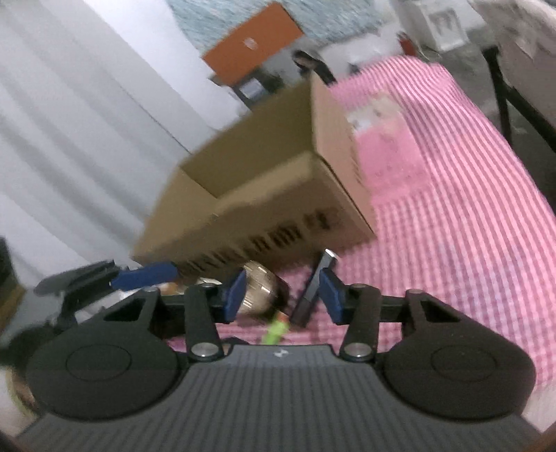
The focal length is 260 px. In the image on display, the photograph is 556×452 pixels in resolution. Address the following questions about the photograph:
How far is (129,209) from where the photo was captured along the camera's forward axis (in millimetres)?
1222

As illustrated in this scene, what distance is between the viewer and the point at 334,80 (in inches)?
44.57

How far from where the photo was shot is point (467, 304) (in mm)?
149

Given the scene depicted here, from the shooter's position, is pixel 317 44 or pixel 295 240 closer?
pixel 295 240

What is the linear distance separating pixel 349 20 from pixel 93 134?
1.748 metres

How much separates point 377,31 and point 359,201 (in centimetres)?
178.1

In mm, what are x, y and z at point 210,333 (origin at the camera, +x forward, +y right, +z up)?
(63, -20, -33)

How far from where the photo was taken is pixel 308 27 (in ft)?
4.785

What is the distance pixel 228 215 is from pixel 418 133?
0.813 feet

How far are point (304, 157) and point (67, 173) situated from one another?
1.238 metres

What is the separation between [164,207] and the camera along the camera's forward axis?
0.414 m

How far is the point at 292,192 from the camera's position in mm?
208

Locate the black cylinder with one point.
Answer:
[314, 288]

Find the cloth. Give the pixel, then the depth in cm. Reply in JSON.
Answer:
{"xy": [451, 191], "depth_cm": 21.4}

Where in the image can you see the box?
(278, 194)

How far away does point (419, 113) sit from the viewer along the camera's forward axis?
0.970 feet

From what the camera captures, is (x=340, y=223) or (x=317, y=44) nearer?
(x=340, y=223)

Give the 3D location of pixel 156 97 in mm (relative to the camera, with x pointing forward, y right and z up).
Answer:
(1395, -805, 728)

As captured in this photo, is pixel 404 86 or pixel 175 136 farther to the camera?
pixel 175 136

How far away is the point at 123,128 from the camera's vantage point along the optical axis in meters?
1.288
